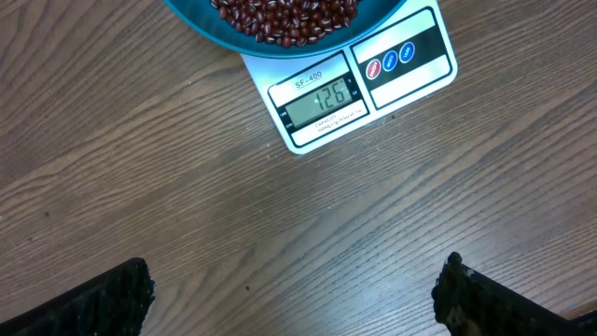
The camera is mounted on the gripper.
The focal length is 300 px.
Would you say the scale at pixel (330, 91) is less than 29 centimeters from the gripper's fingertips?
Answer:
Yes
